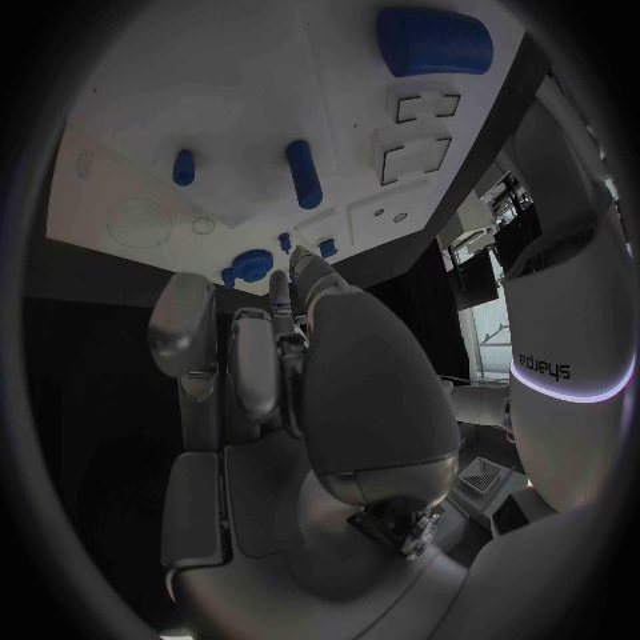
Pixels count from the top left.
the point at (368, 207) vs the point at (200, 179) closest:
point at (200, 179)
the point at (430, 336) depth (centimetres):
131
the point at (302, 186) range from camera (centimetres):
9
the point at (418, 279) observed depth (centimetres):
136
